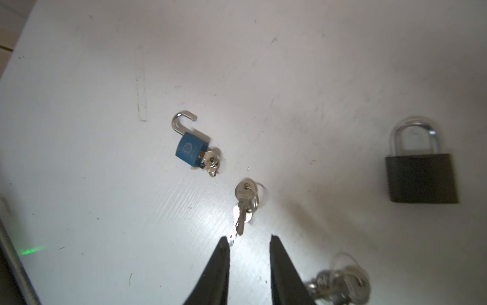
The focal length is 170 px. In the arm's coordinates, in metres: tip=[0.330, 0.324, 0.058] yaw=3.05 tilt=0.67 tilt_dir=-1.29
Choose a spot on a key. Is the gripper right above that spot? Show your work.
Key: at (210, 158)
Spot straight below the gripper: (264, 222)
Error right in the picture ≈ -0.048 m
Error up in the picture ≈ 0.052 m
Picture right, in the arm's axes = (cos(yaw), sin(yaw)) = (cos(3.05), sin(3.05)) = (-0.996, 0.091)
Picture up, in the arm's axes = (-sin(yaw), cos(yaw)) = (-0.091, -0.996)
Move = error right × picture right + error up × picture up = -0.048 × (-0.996, 0.091) + 0.052 × (-0.091, -0.996) = (0.043, -0.056) m
Goal = tip + move = (0.330, 0.324) + (0.043, -0.056) = (0.373, 0.268) m
Length of the move = √(0.043² + (-0.056)²) = 0.071 m
Lined up (within 0.02 m)? 0.071 ≥ 0.02, so no
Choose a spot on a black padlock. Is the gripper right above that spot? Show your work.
Black padlock: at (421, 179)
Spot straight below the gripper: (264, 222)
Error right in the picture ≈ 0.103 m
Error up in the picture ≈ 0.034 m
Picture right, in the arm's axes = (cos(yaw), sin(yaw)) = (cos(3.05), sin(3.05)) = (-0.996, 0.091)
Picture up, in the arm's axes = (-sin(yaw), cos(yaw)) = (-0.091, -0.996)
Move = error right × picture right + error up × picture up = 0.103 × (-0.996, 0.091) + 0.034 × (-0.091, -0.996) = (-0.106, -0.024) m
Goal = tip + move = (0.330, 0.324) + (-0.106, -0.024) = (0.224, 0.300) m
Length of the move = √((-0.106)² + (-0.024)²) = 0.109 m
Lined up (within 0.02 m)? 0.109 ≥ 0.02, so no
